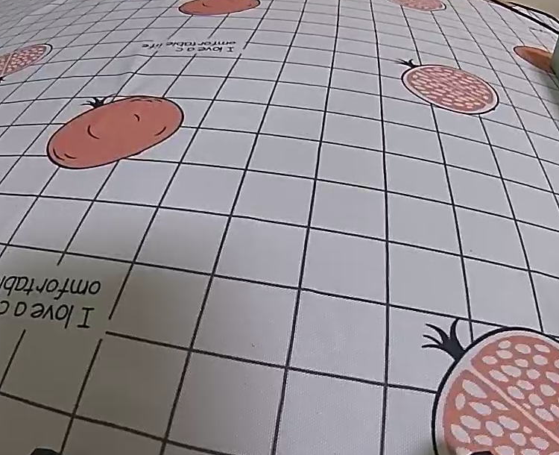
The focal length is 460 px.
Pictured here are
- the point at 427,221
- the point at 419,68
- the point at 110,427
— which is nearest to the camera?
the point at 110,427

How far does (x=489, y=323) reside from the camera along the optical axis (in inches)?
5.72

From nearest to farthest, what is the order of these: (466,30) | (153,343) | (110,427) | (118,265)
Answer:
(110,427) < (153,343) < (118,265) < (466,30)

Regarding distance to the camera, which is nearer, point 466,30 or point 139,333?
point 139,333

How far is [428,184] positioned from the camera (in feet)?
0.645

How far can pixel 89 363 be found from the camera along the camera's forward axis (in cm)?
12.9

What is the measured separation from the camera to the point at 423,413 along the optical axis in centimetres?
12.1

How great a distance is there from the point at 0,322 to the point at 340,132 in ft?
0.564

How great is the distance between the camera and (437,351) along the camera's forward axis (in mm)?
137

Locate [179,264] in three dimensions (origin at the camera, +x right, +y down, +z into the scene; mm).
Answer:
(-35, 12, 158)

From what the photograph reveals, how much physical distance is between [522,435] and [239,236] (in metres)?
0.119

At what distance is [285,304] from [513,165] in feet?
0.489

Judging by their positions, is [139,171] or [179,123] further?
[179,123]

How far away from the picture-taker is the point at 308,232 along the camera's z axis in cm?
17.1

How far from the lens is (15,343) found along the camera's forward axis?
132 mm

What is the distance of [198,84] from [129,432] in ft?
0.655

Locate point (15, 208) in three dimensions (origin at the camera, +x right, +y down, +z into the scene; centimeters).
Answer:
(-11.6, -1.3, 18.0)

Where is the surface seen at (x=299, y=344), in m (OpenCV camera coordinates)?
(0.006, 0.035, 0.137)

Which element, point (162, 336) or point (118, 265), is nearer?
point (162, 336)

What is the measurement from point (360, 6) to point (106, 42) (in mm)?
221

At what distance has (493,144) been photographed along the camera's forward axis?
228mm

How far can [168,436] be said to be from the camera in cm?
11.4
